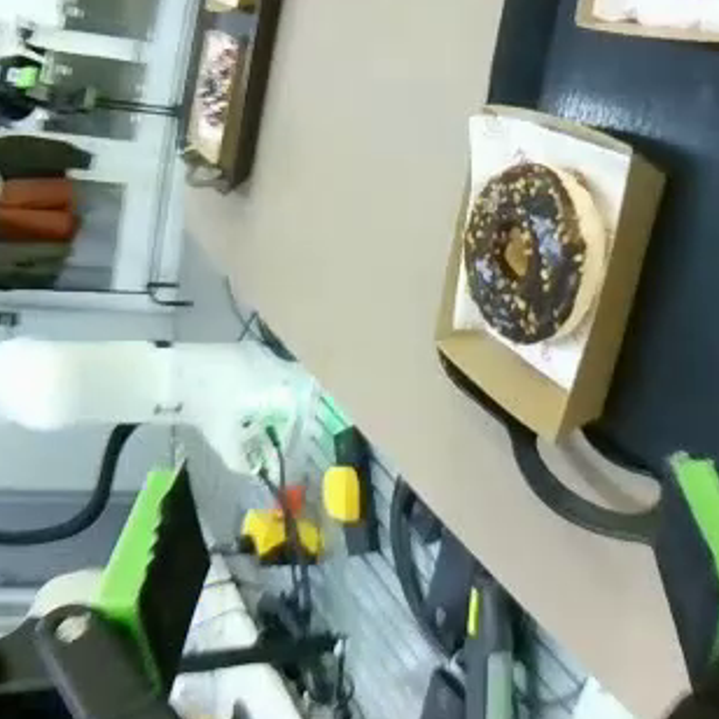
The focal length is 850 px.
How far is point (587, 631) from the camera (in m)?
0.413
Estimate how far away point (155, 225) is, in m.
4.410
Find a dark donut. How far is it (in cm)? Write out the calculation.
Position in the image: (526, 218)
Edges: (517, 342), (532, 165)
Apparent size = √((532 - 517)² + (342 - 165)²) = 178 px
True size ≈ 9.1 cm
Distance from the camera = focal length · true size / apparent size = 850 · 9.1 / 178 = 43.5 cm
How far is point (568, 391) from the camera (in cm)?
42.0
